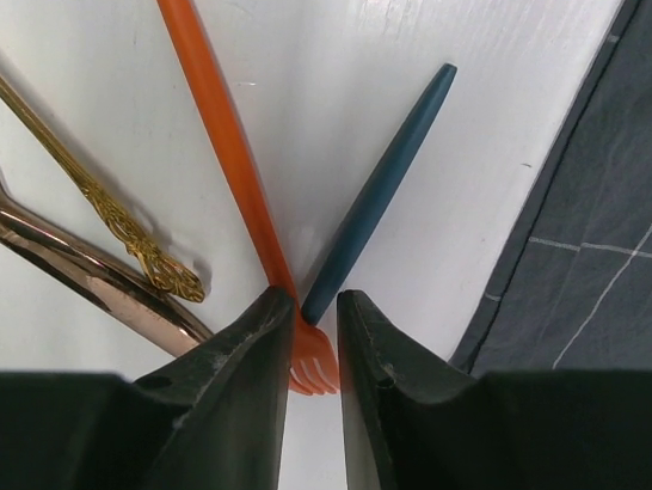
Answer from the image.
1. I'd like to know the distance between the point at [472, 176] and the point at [584, 353].
a) 2 centimeters b) 10 centimeters c) 1 centimeter d) 4 centimeters
b
2. how far between the point at [515, 114] and the point at [308, 67]
a) 1 centimeter b) 3 centimeters c) 6 centimeters d) 12 centimeters
c
3. Is it more than 7 centimeters from the camera to the point at [308, 67]?
a) Yes b) No
a
4. Is the point at [548, 215] less than 6 centimeters away from where the picture was taken?
a) No b) Yes
a
5. Give me the depth of the point at [584, 353].
a) 18 centimeters b) 10 centimeters
a
6. Give the depth of the point at [472, 176] relative to the camera.
a) 23 centimeters b) 39 centimeters c) 14 centimeters d) 8 centimeters
c
